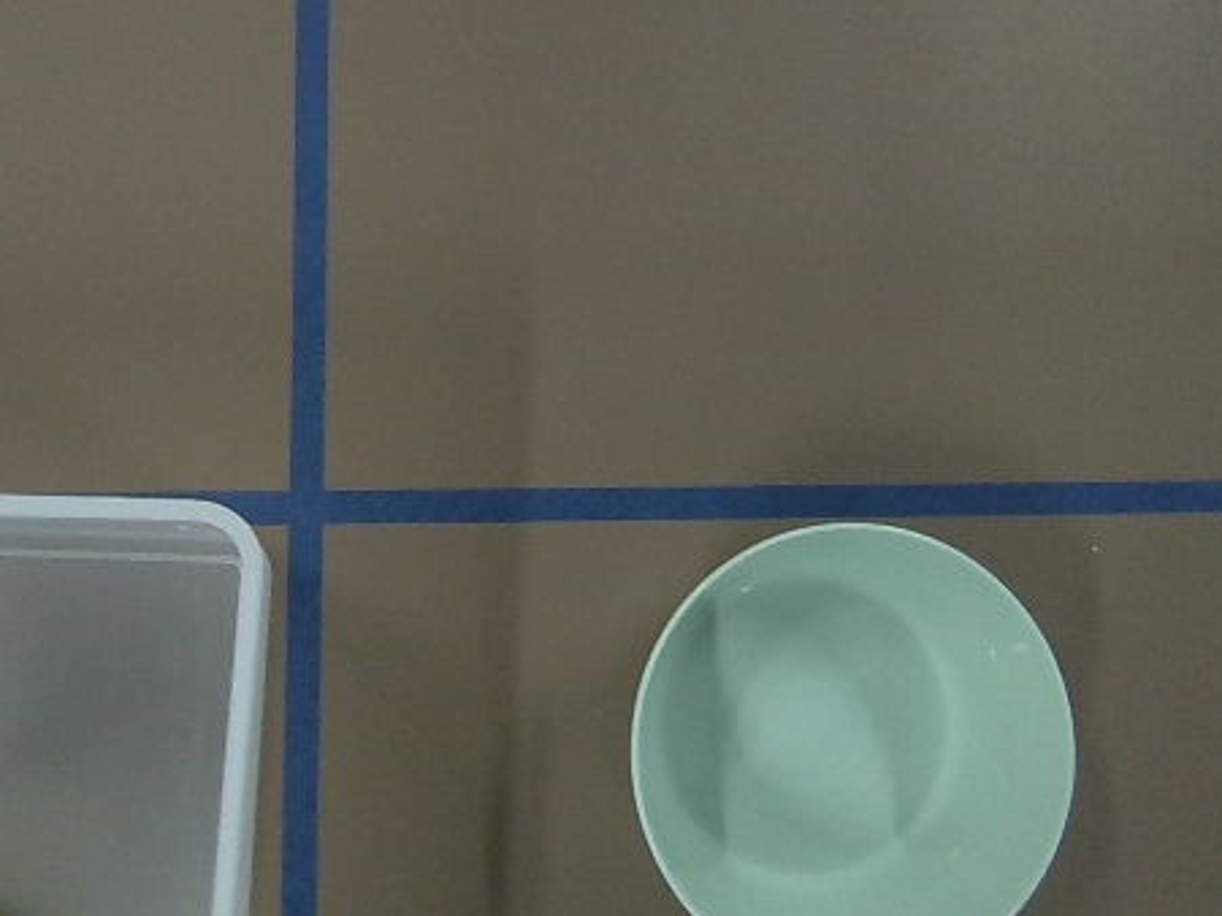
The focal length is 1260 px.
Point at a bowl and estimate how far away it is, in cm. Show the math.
Pixel: (854, 733)
Endpoints: (632, 756), (1074, 756)
Size in pixels = 1074 - 632 = 442 px
True size ≈ 11.9 cm
Distance = focal length · true size / size in pixels = 1260 · 11.9 / 442 = 33.9 cm
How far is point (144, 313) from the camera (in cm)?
37.0
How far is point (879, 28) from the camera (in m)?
0.40
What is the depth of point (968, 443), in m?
0.39
